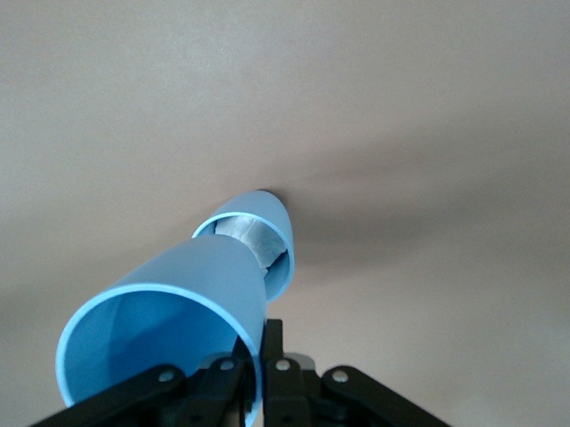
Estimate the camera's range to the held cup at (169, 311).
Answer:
About 19.8 centimetres.
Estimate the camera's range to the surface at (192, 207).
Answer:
About 35.2 centimetres.
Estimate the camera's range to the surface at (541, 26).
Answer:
About 28.2 centimetres.
